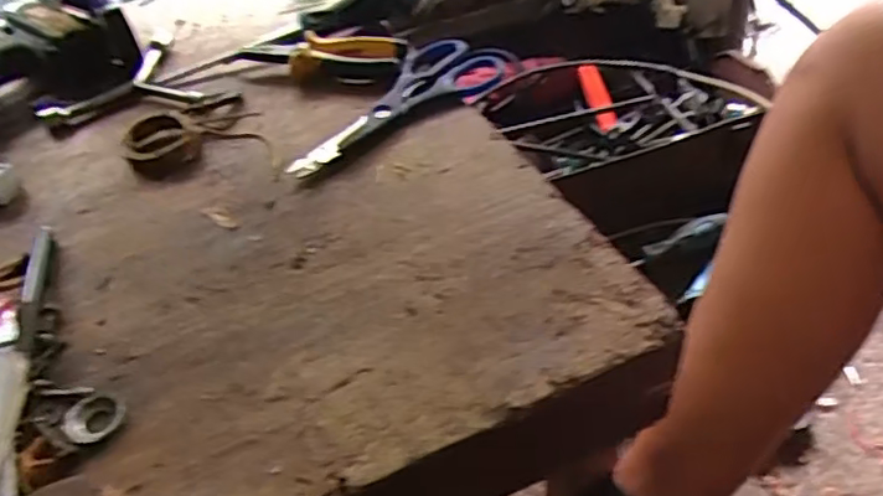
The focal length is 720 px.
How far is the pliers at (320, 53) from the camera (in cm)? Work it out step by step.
Opposite edges: (241, 49), (402, 61)
Actual size parallel to the image plane ≈ 13.9 cm
Size in the image = √((402 - 241)² + (61 - 49)²) = 161 px
Depth = focal length × actual size / size in the image = 720 × 13.9 / 161 = 62.2 cm
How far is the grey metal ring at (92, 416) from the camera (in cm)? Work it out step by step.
Opposite edges: (61, 419), (125, 419)
Actual size parallel to the image plane ≈ 3.4 cm
Size in the image = 125 - 61 = 64 px
Depth = focal length × actual size / size in the image = 720 × 3.4 / 64 = 38.2 cm
